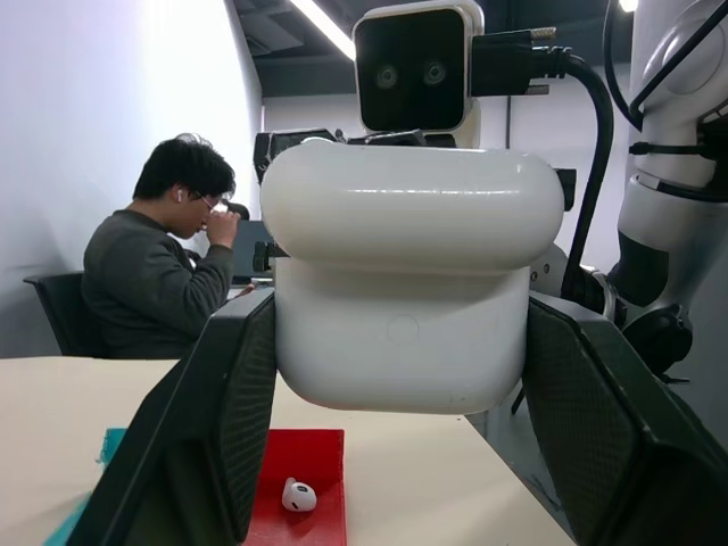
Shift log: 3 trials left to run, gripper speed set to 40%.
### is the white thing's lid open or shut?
It looks shut.

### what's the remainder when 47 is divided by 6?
The remainder is 5.

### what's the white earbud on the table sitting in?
A red tray

### Pick the farther one: the spot at 370,198 or the spot at 315,518.
The spot at 315,518

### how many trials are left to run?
There are 3 trials left to run.

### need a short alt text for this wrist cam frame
A gripper holds a glossy white rounded object above a table while a person sits in the background.

### Roughly how far is the small glossy white rounded case at 404,295 from the spot at 432,216 in the actual scene? A rough figure will do.
0.02 meters

